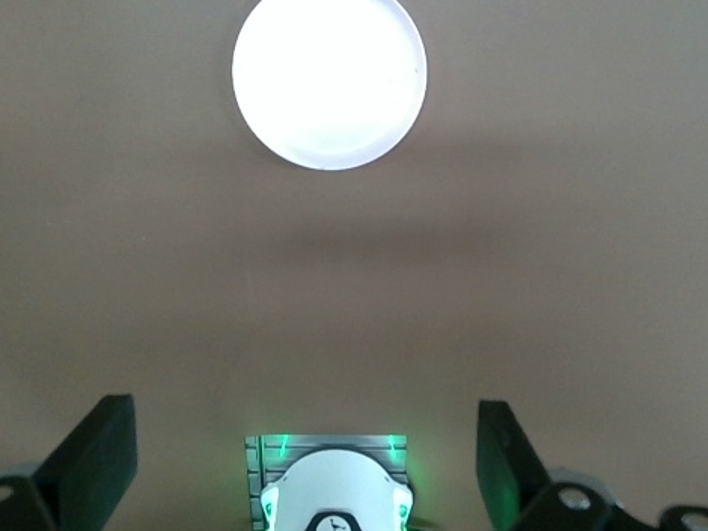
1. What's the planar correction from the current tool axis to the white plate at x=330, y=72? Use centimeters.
Left: 0.4 cm, up: 13.7 cm.
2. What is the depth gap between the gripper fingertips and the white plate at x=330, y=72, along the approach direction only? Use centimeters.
About 42.6 cm.
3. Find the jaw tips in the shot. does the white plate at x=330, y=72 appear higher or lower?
Higher.
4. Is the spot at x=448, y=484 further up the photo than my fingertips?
No.
